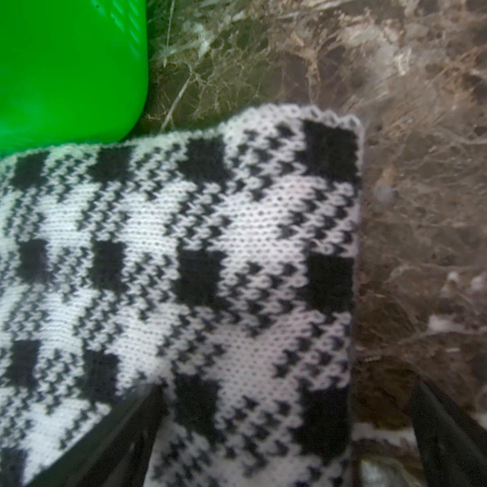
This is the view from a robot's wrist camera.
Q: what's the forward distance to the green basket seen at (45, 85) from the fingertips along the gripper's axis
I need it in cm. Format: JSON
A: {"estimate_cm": 6.7}
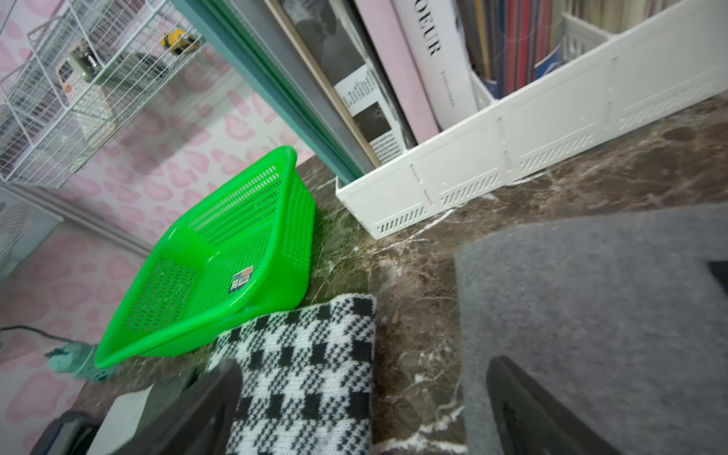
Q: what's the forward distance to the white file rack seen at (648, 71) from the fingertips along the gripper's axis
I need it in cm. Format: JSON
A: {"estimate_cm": 16.1}
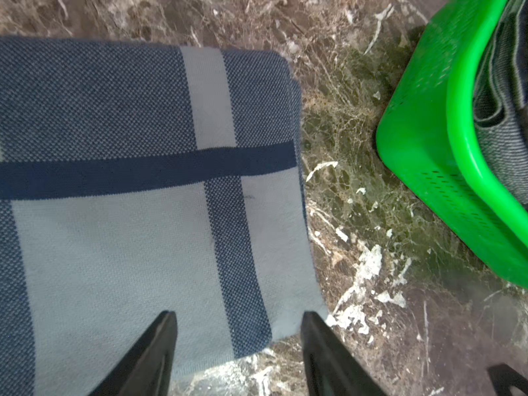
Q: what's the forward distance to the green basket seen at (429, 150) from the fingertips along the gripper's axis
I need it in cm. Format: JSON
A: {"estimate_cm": 11.7}
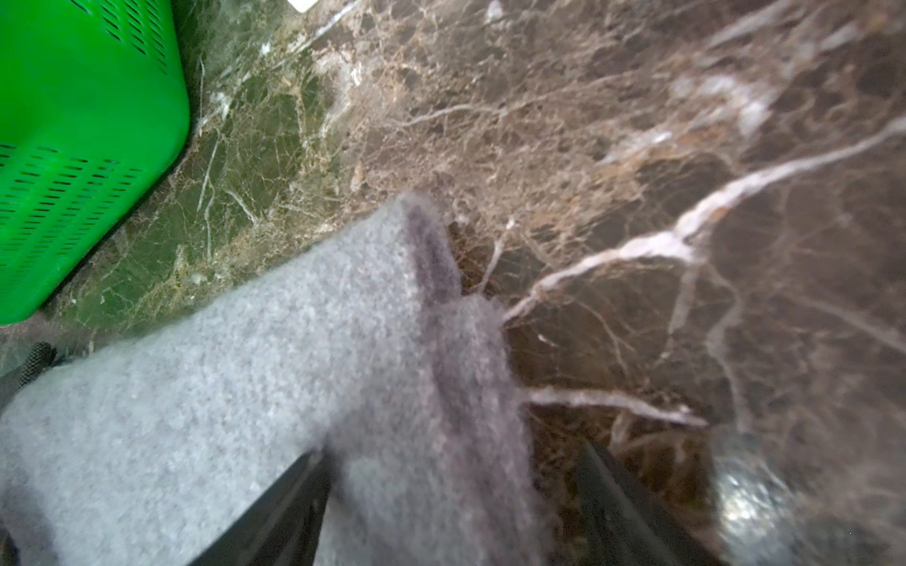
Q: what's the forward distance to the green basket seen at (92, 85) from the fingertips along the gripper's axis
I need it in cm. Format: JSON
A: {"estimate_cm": 11.8}
